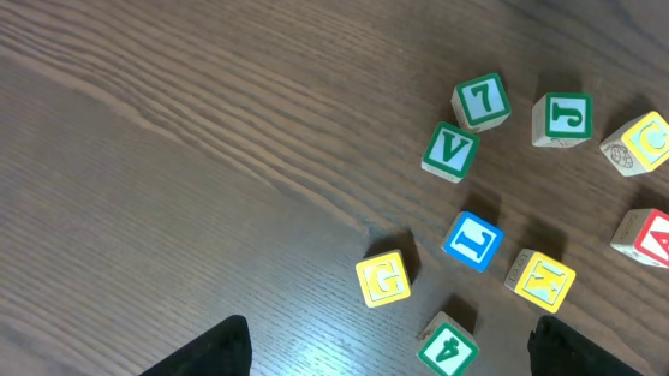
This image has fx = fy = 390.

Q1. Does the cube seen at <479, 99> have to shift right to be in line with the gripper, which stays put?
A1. no

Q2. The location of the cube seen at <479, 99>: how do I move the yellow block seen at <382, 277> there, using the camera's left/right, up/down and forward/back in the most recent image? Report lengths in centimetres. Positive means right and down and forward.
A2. [6.4, -11.8, 0.3]

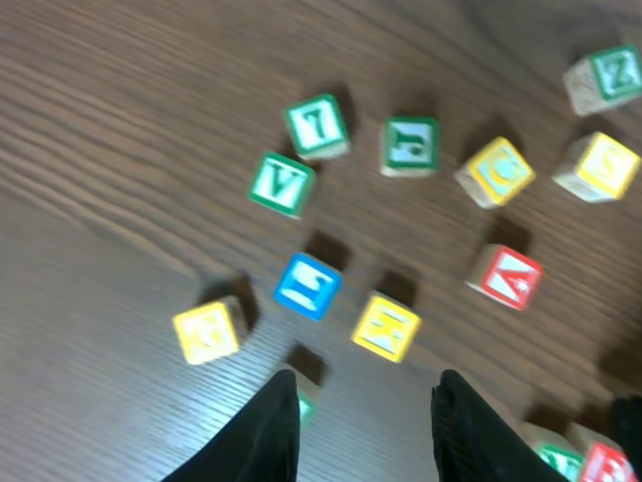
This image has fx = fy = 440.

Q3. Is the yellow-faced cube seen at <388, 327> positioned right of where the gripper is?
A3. yes

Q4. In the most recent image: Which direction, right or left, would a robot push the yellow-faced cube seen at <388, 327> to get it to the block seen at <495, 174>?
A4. right

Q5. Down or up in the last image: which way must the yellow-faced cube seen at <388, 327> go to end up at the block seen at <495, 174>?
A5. up

